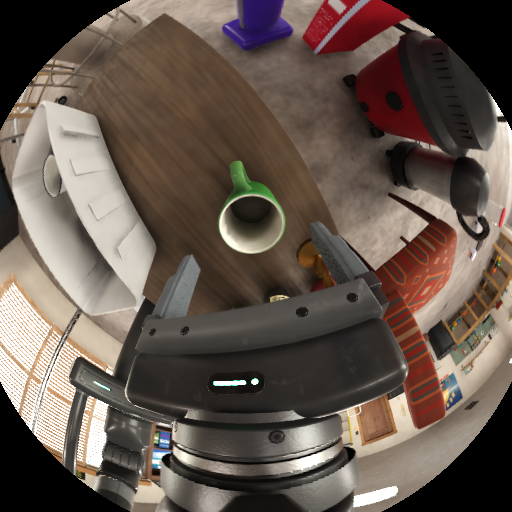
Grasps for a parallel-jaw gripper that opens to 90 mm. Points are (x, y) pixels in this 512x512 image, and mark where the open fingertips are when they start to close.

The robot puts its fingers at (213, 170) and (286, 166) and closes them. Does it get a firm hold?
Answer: No

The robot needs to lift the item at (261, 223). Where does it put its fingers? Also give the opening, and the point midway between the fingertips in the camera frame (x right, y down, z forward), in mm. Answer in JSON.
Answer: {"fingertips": [[220, 200], [286, 215]], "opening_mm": 90, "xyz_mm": [-2, -63, 216]}

